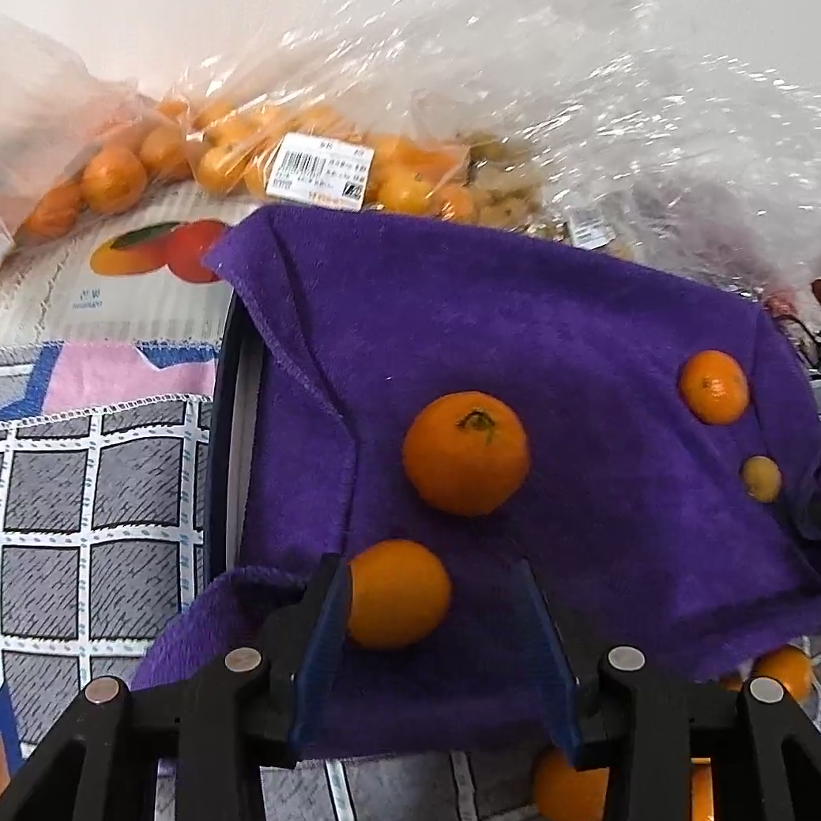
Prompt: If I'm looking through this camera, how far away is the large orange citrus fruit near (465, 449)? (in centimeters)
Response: Approximately 15.4 cm.

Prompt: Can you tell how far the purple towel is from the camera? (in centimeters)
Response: Roughly 21.2 cm.

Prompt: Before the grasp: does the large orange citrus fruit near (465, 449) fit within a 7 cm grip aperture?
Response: Yep

